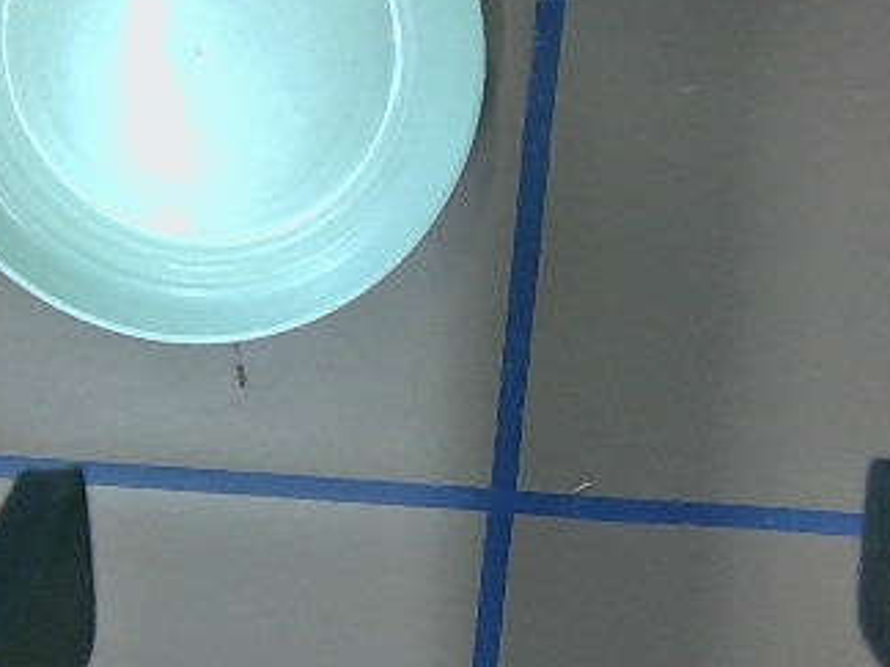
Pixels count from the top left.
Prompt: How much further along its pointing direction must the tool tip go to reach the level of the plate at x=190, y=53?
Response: 29.3 cm.

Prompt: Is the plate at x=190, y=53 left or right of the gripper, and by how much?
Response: Left 8.4 cm.

